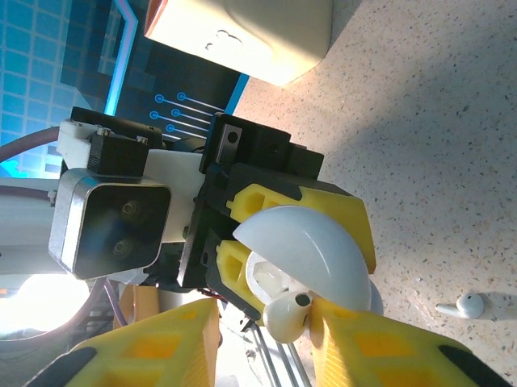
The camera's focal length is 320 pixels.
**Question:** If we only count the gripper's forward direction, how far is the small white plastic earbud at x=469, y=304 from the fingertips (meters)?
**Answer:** The axial distance from the jaws to the small white plastic earbud at x=469, y=304 is 0.091 meters.

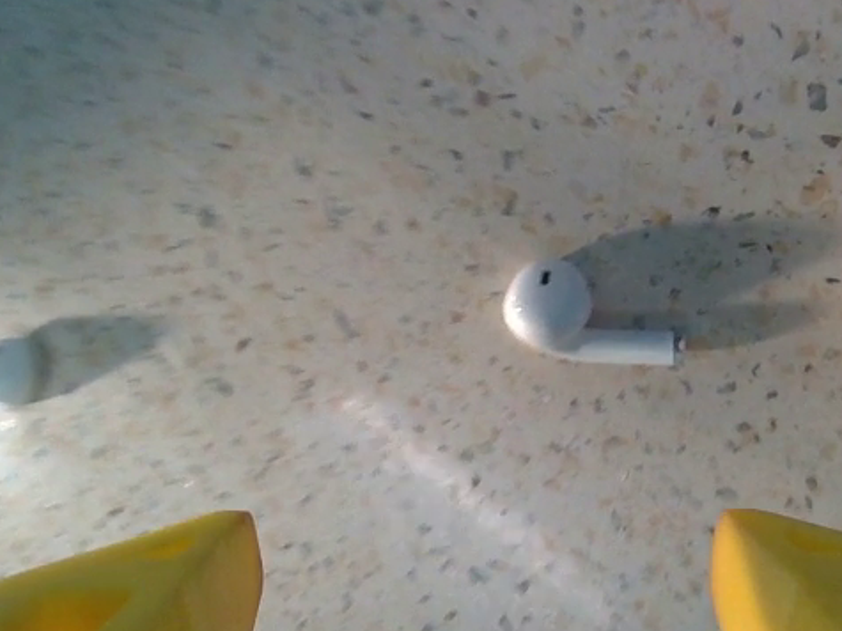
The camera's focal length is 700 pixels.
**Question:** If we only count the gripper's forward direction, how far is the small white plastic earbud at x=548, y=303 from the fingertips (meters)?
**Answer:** The axial distance from the jaws to the small white plastic earbud at x=548, y=303 is 0.041 meters.

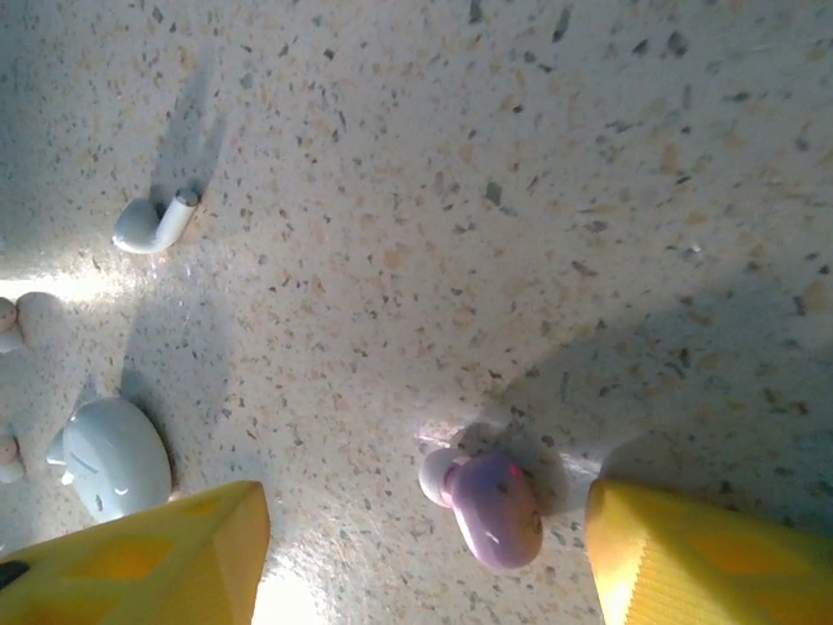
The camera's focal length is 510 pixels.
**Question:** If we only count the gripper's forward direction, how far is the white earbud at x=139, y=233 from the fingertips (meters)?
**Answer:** The axial distance from the jaws to the white earbud at x=139, y=233 is 0.074 meters.

